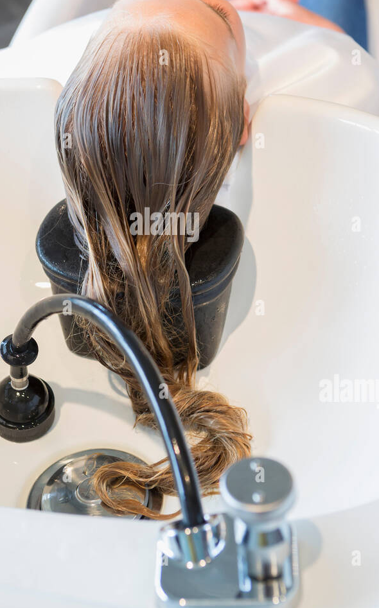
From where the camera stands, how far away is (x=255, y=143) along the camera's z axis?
2.81ft

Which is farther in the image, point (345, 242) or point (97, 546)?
point (345, 242)

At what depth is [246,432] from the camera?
801 mm

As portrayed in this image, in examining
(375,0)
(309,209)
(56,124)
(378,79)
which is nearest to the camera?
(56,124)

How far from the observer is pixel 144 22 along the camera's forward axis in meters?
0.69

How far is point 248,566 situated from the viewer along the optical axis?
0.49m

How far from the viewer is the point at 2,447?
0.79 m

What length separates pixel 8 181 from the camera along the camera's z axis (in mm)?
900

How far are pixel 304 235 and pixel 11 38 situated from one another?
1578 millimetres

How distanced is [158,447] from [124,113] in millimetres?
339

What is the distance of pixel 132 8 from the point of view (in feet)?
2.33

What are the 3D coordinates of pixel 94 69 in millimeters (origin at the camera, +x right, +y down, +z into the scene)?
(-81, -199, 681)

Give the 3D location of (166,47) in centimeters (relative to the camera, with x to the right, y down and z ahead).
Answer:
(-2, -21, 67)

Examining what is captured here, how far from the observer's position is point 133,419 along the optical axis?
84cm

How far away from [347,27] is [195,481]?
1009 mm

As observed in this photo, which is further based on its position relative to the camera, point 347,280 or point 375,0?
point 375,0

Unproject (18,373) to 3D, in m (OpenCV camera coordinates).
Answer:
(-0.16, 0.07, 0.78)

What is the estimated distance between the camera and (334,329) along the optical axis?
82 centimetres

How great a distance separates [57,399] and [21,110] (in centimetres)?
31

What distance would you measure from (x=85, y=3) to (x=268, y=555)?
3.21ft

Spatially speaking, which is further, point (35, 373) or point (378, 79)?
point (378, 79)

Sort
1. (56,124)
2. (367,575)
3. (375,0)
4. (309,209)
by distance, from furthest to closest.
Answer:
(375,0), (309,209), (56,124), (367,575)

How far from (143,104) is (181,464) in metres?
0.31
